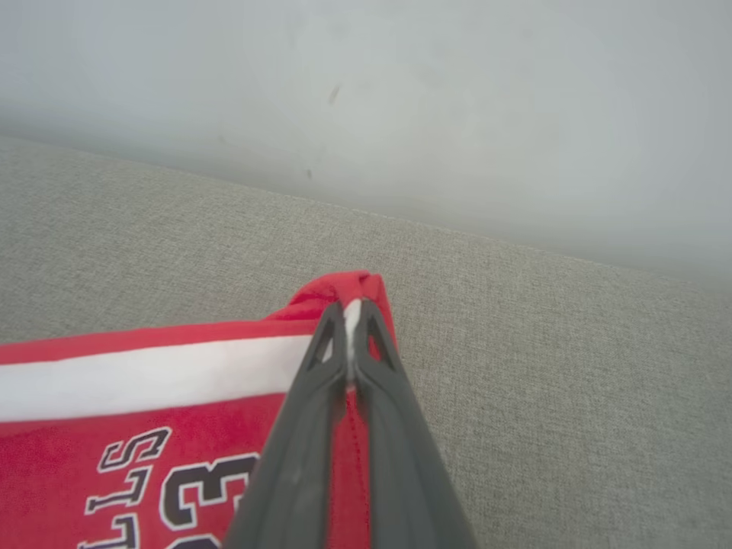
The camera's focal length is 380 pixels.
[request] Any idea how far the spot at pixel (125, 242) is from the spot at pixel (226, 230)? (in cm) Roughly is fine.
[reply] 6 centimeters
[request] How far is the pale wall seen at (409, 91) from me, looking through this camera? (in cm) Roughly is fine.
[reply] 30 centimeters
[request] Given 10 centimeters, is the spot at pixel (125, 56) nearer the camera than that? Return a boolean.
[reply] false
